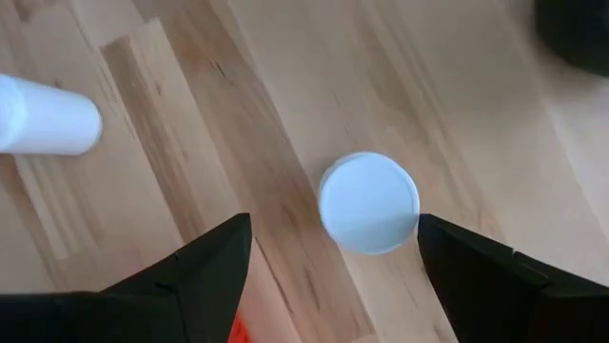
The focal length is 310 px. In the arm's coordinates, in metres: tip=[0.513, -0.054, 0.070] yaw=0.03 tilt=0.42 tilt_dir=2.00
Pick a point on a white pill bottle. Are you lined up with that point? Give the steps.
White pill bottle: pixel (368, 203)
Spot straight below the gripper: (339, 224)
Offset right in the image: about 0.010 m
Offset up in the image: about 0.008 m
Image right, in the arm's axes = (cos(yaw), sin(yaw)) = (cos(0.03), sin(0.03)) = (1.000, 0.030)
Image up, in the arm's axes = (-sin(yaw), cos(yaw)) = (-0.030, 1.000)
Move = offset right * image right + offset up * image up = 0.010 * (1.000, 0.030) + 0.008 * (-0.030, 1.000) = (0.010, 0.008) m
Target = tip + move = (0.513, -0.054) + (0.010, 0.008) = (0.523, -0.046) m
Length of the move = sqrt(0.010^2 + 0.008^2) = 0.013 m
Lined up (within 0.02 m)? 0.013 < 0.02, so yes
